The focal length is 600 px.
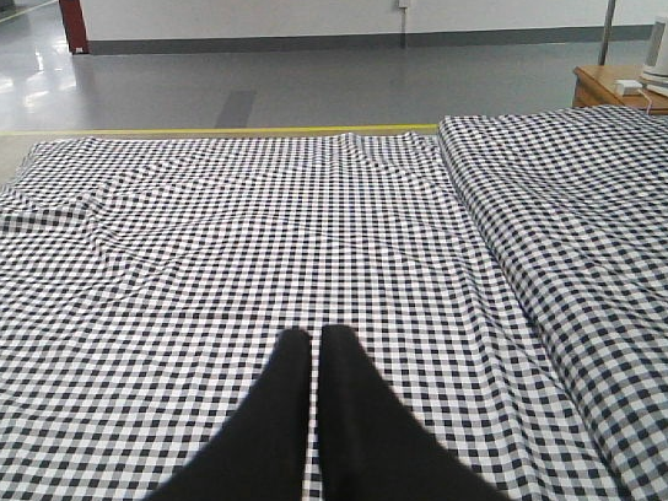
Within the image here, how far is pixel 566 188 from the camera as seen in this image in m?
1.094

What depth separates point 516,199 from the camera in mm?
1047

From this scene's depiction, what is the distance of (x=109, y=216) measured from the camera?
3.813 feet

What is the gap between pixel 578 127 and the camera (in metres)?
1.294

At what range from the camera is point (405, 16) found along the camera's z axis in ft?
14.958

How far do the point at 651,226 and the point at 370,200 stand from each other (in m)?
0.490

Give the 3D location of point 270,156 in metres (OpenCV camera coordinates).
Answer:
(-0.150, -0.223, 1.424)

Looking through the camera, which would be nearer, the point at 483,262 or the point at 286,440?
the point at 286,440

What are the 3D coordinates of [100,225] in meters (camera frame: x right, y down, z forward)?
(-0.439, -0.047, 1.129)

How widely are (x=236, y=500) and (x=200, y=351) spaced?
778 mm

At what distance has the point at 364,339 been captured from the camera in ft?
2.752

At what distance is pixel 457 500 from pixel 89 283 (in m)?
0.990

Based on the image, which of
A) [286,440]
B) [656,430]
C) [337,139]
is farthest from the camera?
[337,139]

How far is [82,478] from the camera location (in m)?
0.619

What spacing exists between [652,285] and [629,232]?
0.448ft

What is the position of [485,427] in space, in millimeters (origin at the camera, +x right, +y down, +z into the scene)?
(168, 197, 699)

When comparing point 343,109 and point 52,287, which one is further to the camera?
point 343,109

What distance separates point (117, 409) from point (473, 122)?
1.004m

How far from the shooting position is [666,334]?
0.708 metres

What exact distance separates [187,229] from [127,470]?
0.535 metres

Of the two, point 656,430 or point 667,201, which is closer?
point 656,430

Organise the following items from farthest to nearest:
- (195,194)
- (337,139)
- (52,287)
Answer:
(337,139), (195,194), (52,287)

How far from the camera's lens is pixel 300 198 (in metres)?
1.222
